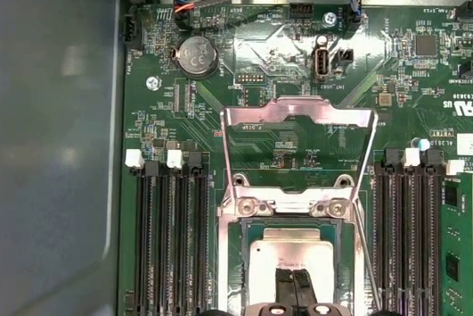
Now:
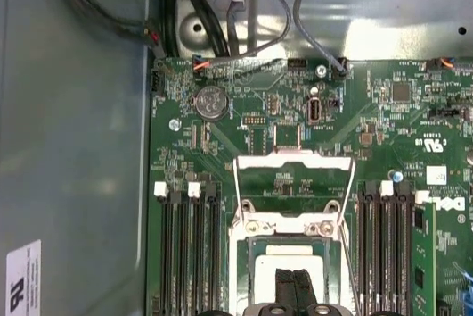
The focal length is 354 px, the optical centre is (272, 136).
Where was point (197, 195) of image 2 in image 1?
[178, 166]
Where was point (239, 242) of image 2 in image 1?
[230, 224]
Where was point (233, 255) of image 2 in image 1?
[224, 241]
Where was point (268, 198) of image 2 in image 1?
[266, 172]
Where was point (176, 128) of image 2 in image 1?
[155, 88]
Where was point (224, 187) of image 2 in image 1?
[213, 159]
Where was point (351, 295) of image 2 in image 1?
[367, 290]
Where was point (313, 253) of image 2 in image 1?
[321, 238]
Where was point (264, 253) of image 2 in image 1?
[260, 237]
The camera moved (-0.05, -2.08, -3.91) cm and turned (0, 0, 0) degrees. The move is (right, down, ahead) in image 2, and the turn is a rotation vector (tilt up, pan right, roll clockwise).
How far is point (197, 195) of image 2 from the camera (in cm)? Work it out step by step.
Match in image 1: (178, 166)
Lens distortion: small
Without the rotation = (178, 166) rotated by (0, 0, 0) degrees = (178, 166)
Parallax in y = 166 - 195 = -29 px
Pixels from centre = 166 - 136 = 30 px
Depth = (focal length * move down - pixels from centre * move ahead) / parallax = (354 * (-2.08) - 30 * (-3.91)) / (-29) = (-736.32 - (-117.3)) / (-29) = -619.02 / (-29) = 21.3 cm
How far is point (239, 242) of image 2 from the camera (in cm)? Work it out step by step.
Match in image 1: (230, 224)
Lens distortion: small
Without the rotation = (230, 224) rotated by (0, 0, 0) degrees = (230, 224)
Parallax in y = 224 - 242 = -18 px
Pixels from centre = 224 - 136 = 88 px
Depth = (focal length * move down - pixels from centre * move ahead) / parallax = (354 * (-2.08) - 88 * (-3.91)) / (-18) = (-736.32 - (-344.08)) / (-18) = -392.24 / (-18) = 21.8 cm
